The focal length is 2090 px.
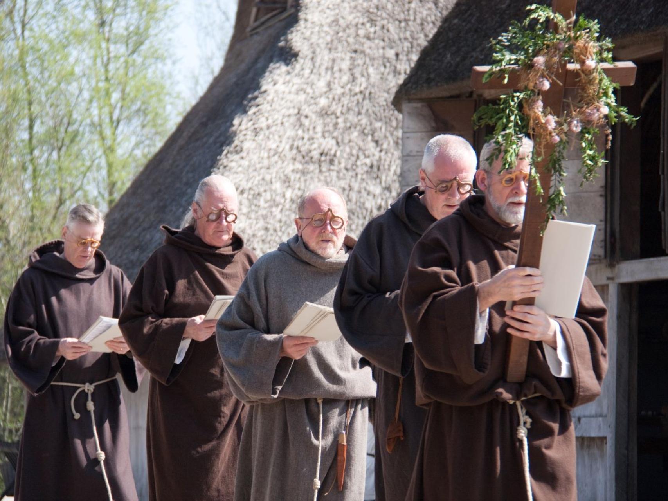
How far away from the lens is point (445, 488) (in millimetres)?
6567

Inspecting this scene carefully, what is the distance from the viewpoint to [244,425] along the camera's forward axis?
9.48 meters

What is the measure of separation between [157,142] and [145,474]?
22.7 meters

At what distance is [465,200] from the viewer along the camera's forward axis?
708 cm

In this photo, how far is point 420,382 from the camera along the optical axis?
266 inches

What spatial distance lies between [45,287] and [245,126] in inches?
375

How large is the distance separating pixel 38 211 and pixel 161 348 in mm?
29158

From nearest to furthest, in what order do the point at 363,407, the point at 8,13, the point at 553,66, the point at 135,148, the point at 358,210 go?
the point at 553,66
the point at 363,407
the point at 358,210
the point at 8,13
the point at 135,148

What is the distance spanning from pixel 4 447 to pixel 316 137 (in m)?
5.27

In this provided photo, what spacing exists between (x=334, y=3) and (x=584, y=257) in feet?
60.1

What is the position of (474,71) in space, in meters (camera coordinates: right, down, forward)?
(0.42, -0.54, 6.27)

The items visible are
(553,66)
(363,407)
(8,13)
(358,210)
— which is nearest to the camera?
(553,66)

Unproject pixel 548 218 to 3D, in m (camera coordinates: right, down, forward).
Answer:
(0.63, -0.09, 6.13)

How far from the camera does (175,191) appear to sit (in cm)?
2368

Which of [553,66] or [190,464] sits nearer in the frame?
[553,66]

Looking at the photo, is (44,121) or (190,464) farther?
(44,121)

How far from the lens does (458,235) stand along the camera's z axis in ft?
22.6

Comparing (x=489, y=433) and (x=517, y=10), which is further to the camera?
(x=517, y=10)

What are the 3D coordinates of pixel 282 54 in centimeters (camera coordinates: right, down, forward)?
(-57, -217, 2316)

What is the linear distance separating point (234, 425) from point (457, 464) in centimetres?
425

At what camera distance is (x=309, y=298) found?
360 inches

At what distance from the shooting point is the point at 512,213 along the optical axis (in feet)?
22.7

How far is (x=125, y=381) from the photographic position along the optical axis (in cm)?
1230
